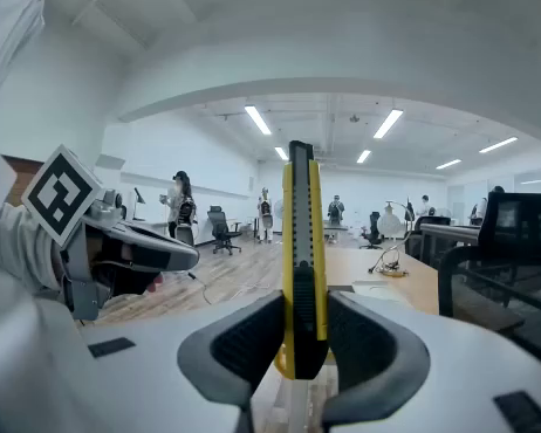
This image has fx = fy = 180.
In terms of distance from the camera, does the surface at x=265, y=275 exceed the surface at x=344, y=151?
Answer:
no
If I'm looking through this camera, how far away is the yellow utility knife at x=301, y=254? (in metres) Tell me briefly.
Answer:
Approximately 0.10 m.
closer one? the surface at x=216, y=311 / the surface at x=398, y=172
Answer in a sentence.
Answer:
The surface at x=216, y=311 sits closer.
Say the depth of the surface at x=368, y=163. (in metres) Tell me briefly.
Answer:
Depth: 4.70 m.
